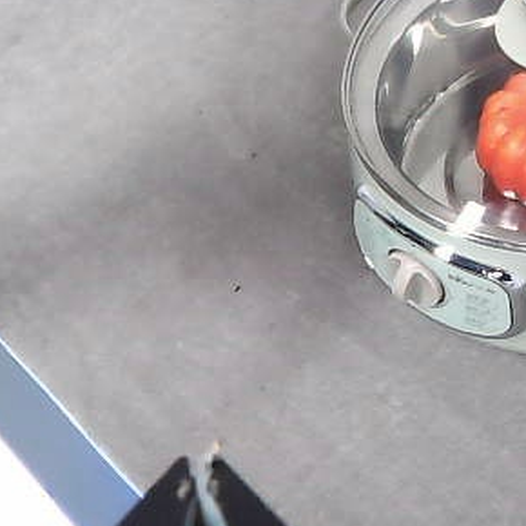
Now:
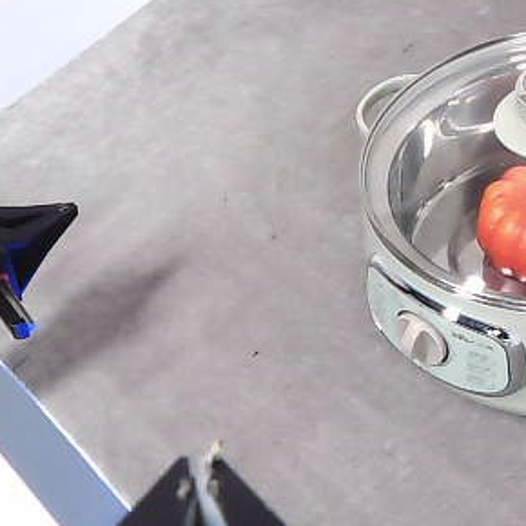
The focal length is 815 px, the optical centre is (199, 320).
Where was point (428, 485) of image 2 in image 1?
[424, 430]
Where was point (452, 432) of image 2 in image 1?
[449, 371]
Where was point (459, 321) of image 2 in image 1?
[456, 262]
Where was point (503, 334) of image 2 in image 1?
[504, 276]
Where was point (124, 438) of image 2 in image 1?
[100, 386]
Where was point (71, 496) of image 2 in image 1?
[48, 450]
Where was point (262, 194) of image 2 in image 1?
[239, 106]
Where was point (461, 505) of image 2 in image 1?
[459, 451]
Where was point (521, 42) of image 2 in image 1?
out of view
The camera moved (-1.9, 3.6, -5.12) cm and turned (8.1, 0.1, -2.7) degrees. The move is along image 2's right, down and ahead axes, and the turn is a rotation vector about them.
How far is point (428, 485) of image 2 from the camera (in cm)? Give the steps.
Match in image 1: (424, 430)
Lens distortion: small
Corrected for the turn = (424, 430) rotated by (-8.1, -0.1, 2.7) degrees = (421, 561)
Shift in y = 561 − 485 = 76 px
Pixels from centre = 561 − 320 = 241 px
Depth = (focal length × move down − pixels from centre × move ahead) ÷ shift = (815 × 3.6 − 241 × (-5.12)) ÷ 76 = (2934 − (-1233.92)) ÷ 76 = 4167.92 ÷ 76 = 54.8 cm
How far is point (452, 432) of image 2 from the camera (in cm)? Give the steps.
Match in image 1: (449, 371)
Lens distortion: small
Corrected for the turn = (449, 371) rotated by (-8.1, -0.1, 2.7) degrees = (447, 500)
Shift in y = 500 − 432 = 68 px
Pixels from centre = 500 − 320 = 180 px
Depth = (focal length × move down − pixels from centre × move ahead) ÷ shift = (815 × 3.6 − 180 × (-5.12)) ÷ 68 = (2934 − (-921.6)) ÷ 68 = 3855.6 ÷ 68 = 56.7 cm
